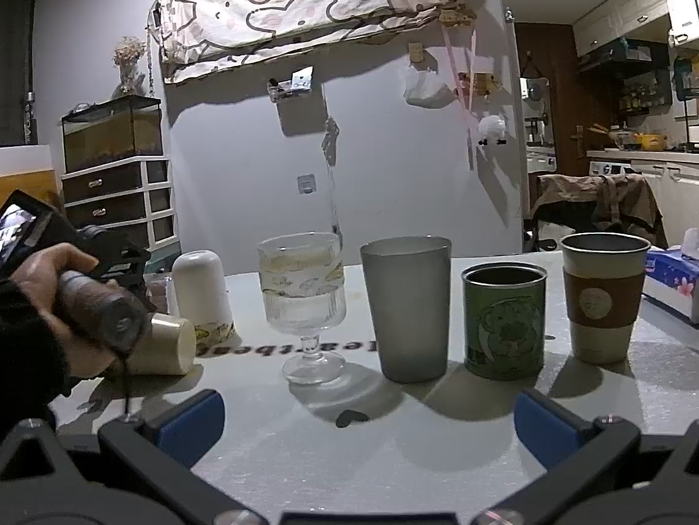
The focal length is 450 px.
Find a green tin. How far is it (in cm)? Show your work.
Position in the image: (506, 318)
Edges: (463, 321), (545, 321)
Span in pixels = 545 - 463 = 82 px
True span ≈ 6.8 cm
Depth = focal length · true span / span in pixels = 450 · 6.8 / 82 = 37.3 cm
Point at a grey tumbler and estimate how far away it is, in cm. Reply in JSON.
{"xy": [409, 306], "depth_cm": 35.1}
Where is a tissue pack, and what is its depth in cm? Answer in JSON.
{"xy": [690, 282], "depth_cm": 38.2}
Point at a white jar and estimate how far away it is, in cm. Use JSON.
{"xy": [201, 294], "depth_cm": 47.7}
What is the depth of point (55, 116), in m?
1.312
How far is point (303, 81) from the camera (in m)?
1.228
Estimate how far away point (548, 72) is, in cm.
301.8
